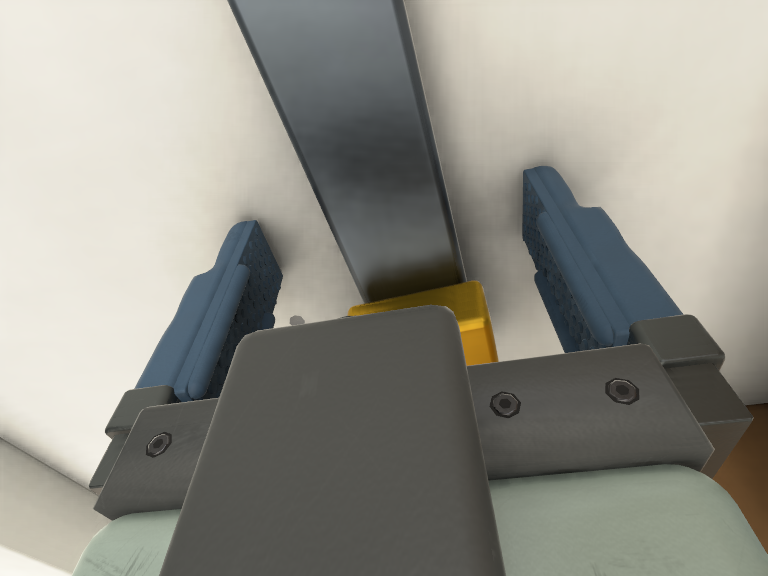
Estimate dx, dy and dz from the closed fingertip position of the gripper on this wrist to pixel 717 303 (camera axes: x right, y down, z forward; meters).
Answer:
(0.141, 0.029, 0.024)

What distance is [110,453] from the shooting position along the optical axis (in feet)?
0.29

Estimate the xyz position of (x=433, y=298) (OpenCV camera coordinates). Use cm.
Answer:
(1.7, 0.4, 14.5)

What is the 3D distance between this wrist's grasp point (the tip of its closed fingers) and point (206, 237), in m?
0.07

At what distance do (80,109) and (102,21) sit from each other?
0.096 feet

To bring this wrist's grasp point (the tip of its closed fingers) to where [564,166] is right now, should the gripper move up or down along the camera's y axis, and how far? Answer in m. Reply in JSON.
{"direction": "up", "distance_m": 0.018}

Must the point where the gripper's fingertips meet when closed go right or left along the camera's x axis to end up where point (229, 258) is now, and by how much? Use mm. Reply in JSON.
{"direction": "left", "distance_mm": 53}

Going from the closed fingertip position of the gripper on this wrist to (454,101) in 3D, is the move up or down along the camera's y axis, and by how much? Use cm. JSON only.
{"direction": "up", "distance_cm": 3.4}

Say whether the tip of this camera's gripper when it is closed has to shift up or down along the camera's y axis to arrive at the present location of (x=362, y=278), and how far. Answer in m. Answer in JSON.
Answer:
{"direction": "down", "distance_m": 0.019}

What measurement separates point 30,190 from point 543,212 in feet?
0.58

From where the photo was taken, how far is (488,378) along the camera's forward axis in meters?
0.07

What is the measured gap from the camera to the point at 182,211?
155 mm

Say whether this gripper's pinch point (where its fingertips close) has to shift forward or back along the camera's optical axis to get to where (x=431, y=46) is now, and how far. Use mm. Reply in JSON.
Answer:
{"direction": "back", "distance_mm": 38}

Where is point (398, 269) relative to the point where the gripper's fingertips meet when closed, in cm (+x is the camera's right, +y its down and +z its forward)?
(0.2, 1.6, -0.9)

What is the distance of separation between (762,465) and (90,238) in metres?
0.32

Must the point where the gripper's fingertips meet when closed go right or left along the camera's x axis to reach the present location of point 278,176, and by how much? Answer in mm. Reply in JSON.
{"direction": "left", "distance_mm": 39}

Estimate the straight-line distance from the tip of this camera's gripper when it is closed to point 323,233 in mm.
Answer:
26

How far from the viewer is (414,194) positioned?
0.423 ft

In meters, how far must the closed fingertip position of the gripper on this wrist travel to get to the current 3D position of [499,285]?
0.05

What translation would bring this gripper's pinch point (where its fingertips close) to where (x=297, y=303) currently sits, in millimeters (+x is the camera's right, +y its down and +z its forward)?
(-41, 29, 28)
